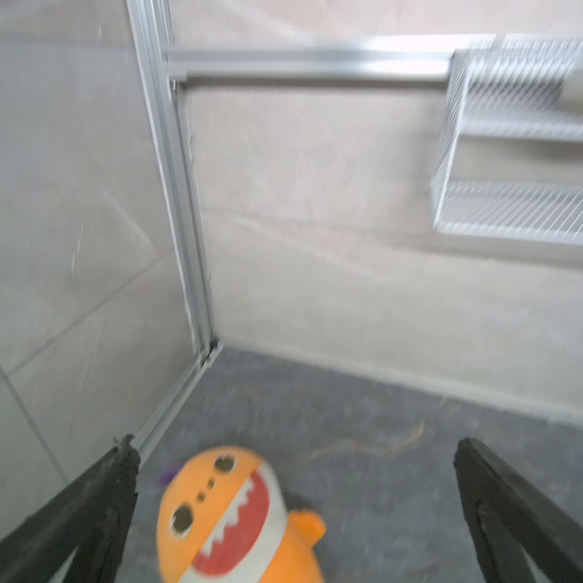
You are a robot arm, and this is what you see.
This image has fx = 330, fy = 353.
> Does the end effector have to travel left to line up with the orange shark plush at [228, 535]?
yes
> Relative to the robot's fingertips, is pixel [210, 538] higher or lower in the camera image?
lower
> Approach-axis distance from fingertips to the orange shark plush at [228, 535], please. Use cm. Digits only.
10
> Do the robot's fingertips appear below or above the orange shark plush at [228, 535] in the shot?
above
